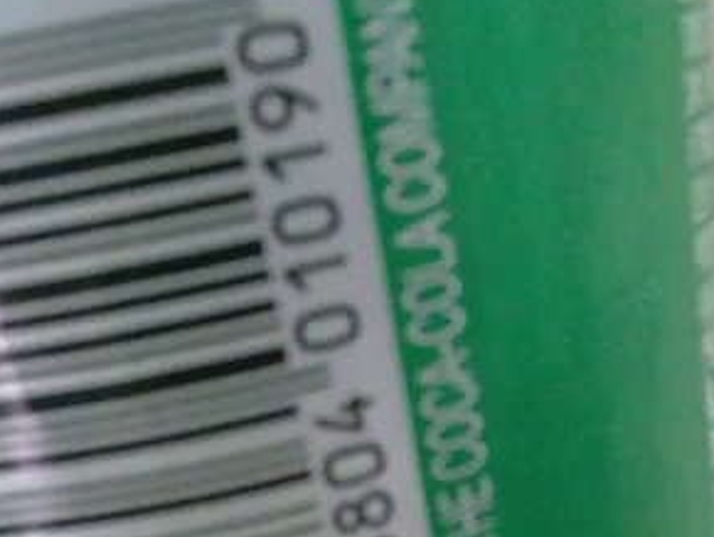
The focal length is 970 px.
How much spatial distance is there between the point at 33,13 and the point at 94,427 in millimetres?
20

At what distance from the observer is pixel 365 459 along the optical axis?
5.1 cm

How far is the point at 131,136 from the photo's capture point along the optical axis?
1.84 inches

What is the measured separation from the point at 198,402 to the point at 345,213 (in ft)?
0.04

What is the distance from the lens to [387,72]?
0.05 m

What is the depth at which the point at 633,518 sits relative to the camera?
0.06m

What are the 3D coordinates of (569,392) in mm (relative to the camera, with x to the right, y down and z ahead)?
(12, 7, 56)

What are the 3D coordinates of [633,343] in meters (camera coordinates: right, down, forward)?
(0.017, 0.005, 0.058)

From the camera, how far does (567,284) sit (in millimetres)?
55

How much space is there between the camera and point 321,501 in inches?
1.99

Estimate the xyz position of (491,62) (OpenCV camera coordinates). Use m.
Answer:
(0.007, -0.011, 0.052)

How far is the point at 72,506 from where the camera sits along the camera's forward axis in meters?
0.05

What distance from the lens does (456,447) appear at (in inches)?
2.07

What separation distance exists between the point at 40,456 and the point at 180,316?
10mm

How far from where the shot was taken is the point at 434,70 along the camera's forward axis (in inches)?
1.98
